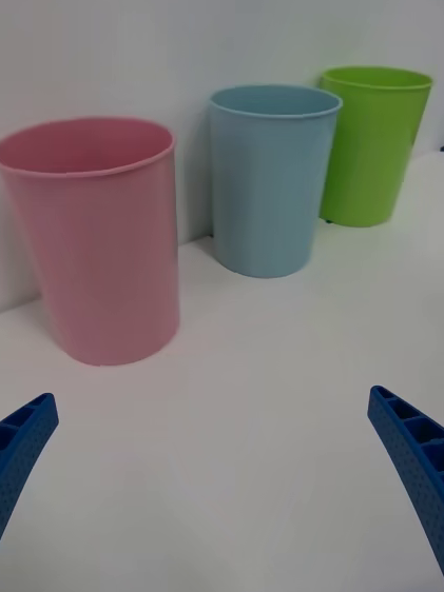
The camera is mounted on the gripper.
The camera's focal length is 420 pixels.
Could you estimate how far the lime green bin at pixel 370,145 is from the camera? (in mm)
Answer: It's about 617 millimeters away.
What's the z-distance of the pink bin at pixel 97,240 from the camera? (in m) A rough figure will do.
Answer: The depth is 0.36 meters.
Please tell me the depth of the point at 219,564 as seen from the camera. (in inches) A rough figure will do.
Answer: That's 12 inches.
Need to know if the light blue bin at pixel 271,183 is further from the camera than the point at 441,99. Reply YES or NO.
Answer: NO
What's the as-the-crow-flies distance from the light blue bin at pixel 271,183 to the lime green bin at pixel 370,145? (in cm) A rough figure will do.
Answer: Approximately 22 centimeters.
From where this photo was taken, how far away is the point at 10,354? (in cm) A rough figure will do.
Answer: Roughly 47 centimeters.
